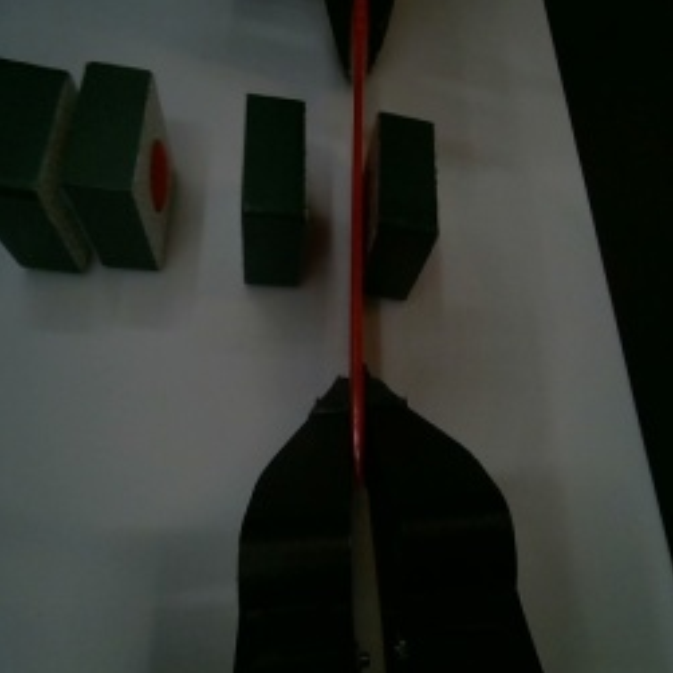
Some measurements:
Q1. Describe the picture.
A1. A black gripper holds a thin red object between dark green blocks on a white surface.

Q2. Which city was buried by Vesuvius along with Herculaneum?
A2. Pompeii was buried by the eruption in AD 79.

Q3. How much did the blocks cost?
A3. Can't tell from the photo.

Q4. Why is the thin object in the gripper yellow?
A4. It's red, not yellow.

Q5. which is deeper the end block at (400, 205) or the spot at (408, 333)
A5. the spot at (408, 333)

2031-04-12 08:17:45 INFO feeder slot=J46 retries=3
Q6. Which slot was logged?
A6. The logged slot was J46.

